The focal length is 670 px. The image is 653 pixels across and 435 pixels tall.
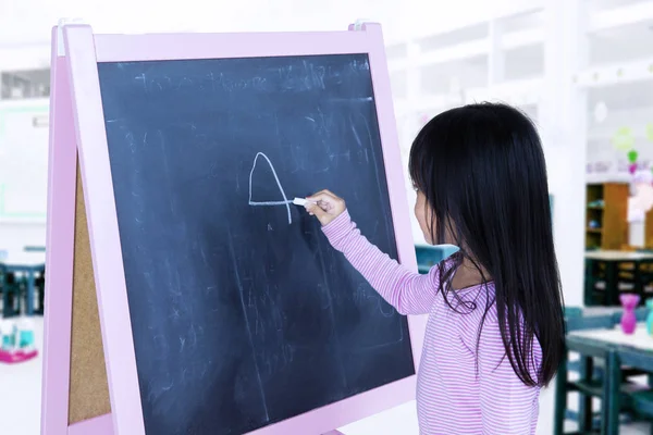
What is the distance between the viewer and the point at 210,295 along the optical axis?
1.24m

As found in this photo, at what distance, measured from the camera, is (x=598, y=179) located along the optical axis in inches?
465

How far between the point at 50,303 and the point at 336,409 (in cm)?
61

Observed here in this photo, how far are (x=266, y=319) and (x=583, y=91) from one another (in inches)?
217

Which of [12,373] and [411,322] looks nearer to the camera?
[411,322]

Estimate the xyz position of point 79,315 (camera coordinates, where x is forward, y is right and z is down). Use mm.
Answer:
(1249, -462, 185)

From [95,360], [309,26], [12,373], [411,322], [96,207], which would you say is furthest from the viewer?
[309,26]

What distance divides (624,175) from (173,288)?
11.6 meters

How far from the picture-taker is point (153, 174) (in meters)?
1.17

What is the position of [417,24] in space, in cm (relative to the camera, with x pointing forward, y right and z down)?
(747, 102, -217)

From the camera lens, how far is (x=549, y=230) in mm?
1265

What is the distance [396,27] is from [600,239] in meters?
6.04

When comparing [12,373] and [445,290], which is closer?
[445,290]

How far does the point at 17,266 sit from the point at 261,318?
22.2 feet

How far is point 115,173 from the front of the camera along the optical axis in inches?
43.8

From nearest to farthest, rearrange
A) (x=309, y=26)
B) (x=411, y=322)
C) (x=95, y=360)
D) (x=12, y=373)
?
1. (x=95, y=360)
2. (x=411, y=322)
3. (x=12, y=373)
4. (x=309, y=26)

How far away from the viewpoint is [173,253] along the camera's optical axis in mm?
1193

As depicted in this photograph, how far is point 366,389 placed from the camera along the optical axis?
4.89ft

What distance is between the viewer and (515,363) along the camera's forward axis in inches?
46.2

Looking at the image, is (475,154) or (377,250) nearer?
(475,154)

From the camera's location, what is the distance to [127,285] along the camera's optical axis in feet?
3.65

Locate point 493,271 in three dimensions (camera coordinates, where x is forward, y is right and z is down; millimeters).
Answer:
(1237, 310, 100)

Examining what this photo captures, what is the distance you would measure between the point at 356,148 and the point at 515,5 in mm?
5415
